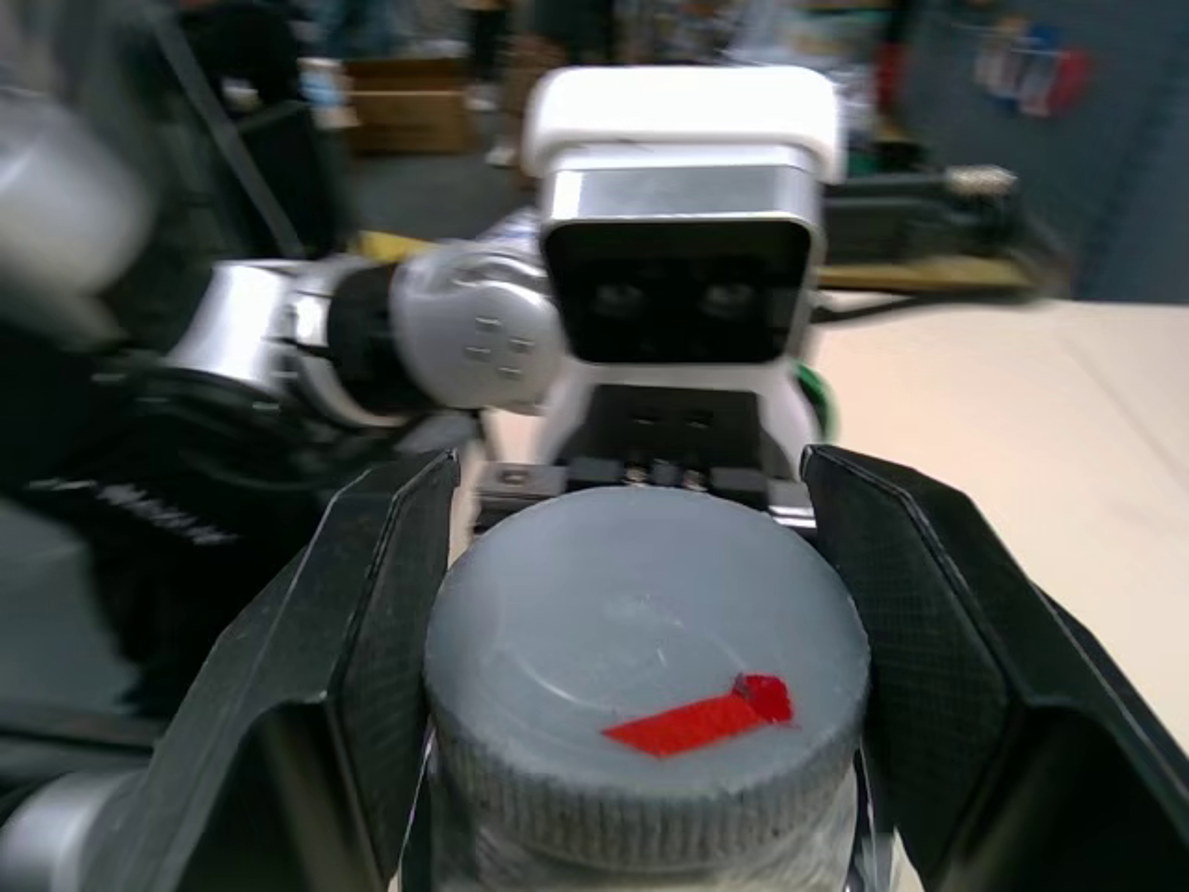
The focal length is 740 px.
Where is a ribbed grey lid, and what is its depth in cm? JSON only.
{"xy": [641, 679], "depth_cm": 7.1}
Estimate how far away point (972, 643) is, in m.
0.061
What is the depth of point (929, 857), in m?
0.066
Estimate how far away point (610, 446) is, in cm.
14.7
